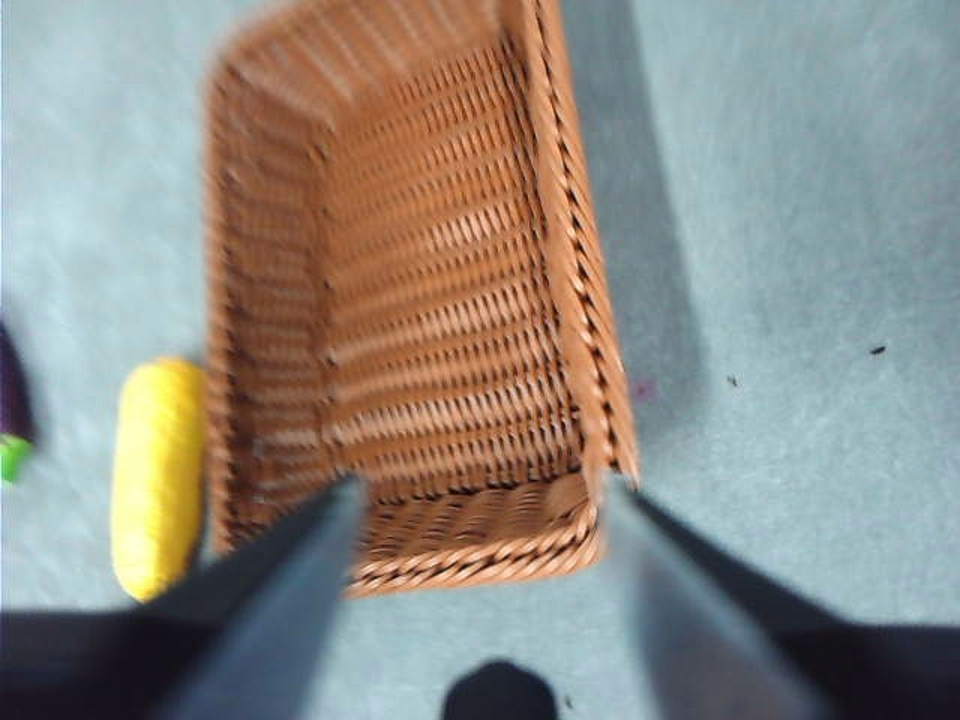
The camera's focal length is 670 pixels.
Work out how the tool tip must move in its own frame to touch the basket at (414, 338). Measured from the fingertips in the gripper's frame, the basket at (414, 338) lies 0.04 m to the left, 0.04 m down and 0.20 m forward.
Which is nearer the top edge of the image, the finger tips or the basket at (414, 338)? The basket at (414, 338) is closer to the top edge than the finger tips.
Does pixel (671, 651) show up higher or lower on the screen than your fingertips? Pixel (671, 651) is lower in the picture.
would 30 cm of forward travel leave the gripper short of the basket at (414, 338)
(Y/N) N
